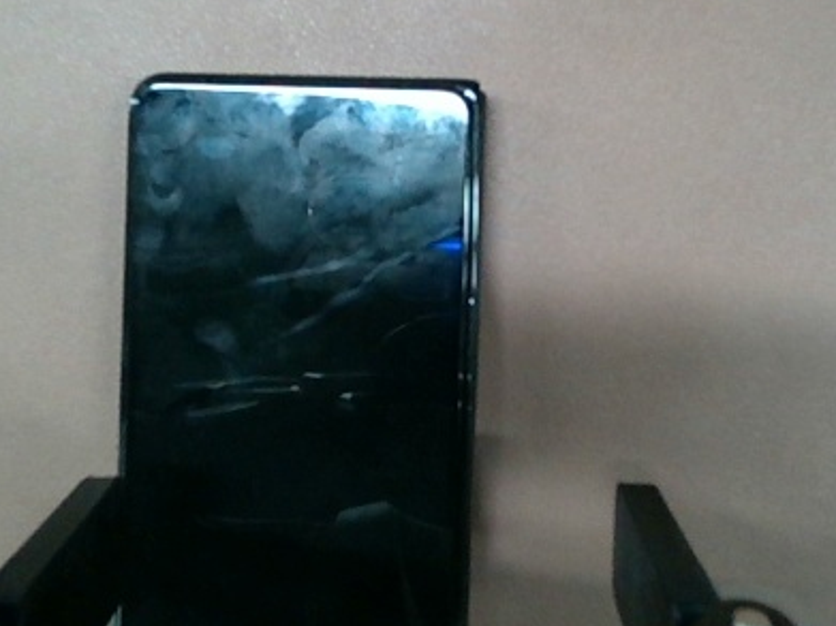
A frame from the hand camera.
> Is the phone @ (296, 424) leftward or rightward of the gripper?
left
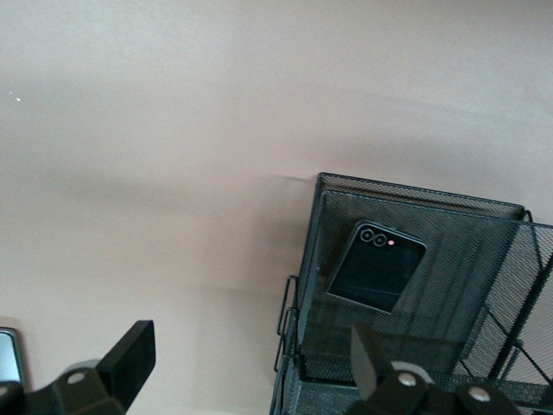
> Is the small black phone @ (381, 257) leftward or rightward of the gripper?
right
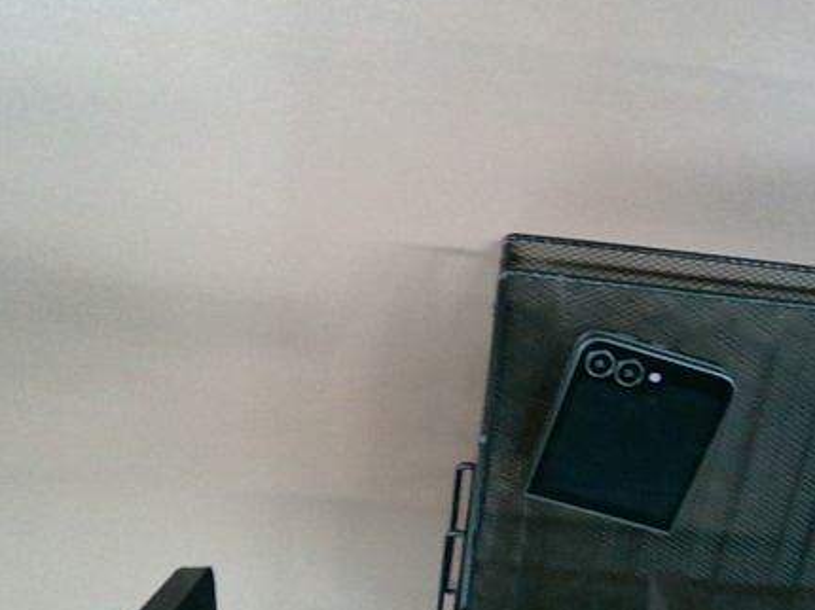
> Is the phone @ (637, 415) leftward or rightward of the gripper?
right
